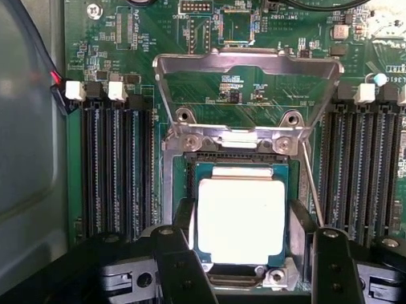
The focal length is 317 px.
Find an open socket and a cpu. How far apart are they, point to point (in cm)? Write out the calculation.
Open socket: at (234, 146), depth ≈ 15.9 cm
Cpu: at (241, 226), depth ≈ 14.5 cm
Difference across the image ≈ 3.6 cm
Depth difference = 15.9 - 14.5 = 1.4 cm
Distance = sqrt(difference across the image^2 + depth difference^2) = sqrt(3.6^2 + 1.4^2) = 3.9 cm
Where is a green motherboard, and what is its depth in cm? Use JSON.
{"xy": [199, 26], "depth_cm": 16.1}
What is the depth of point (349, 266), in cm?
8.3
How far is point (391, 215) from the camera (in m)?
0.163
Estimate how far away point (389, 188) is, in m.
0.162
